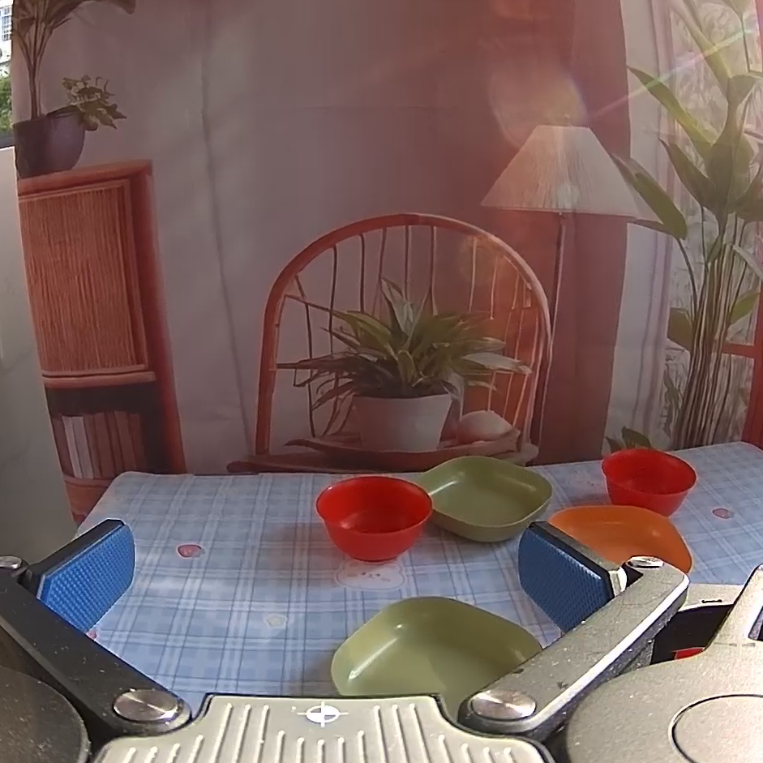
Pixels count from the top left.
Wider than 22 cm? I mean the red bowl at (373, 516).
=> Nope.
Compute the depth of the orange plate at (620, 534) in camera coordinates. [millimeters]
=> ~562 mm.
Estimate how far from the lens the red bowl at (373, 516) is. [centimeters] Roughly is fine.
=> ~63 cm.
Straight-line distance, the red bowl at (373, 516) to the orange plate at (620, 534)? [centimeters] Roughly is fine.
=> ~26 cm.
